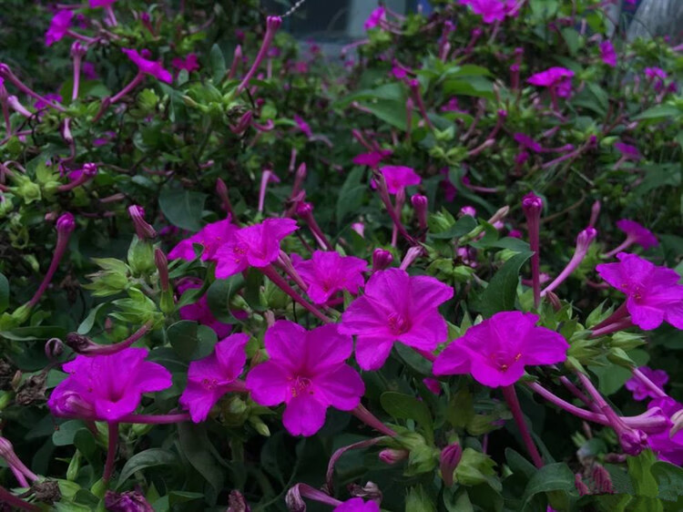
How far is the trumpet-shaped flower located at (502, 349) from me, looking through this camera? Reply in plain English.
Approximately 9.9 in.
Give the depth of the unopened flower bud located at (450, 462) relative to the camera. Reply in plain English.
The unopened flower bud located at (450, 462) sits about 9.8 in away.
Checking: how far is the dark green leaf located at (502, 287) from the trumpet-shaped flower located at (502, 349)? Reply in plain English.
I'd say 1.2 in.
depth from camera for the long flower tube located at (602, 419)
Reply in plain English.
The long flower tube located at (602, 419) sits about 10.6 in away.
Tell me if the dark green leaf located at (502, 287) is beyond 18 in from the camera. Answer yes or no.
no
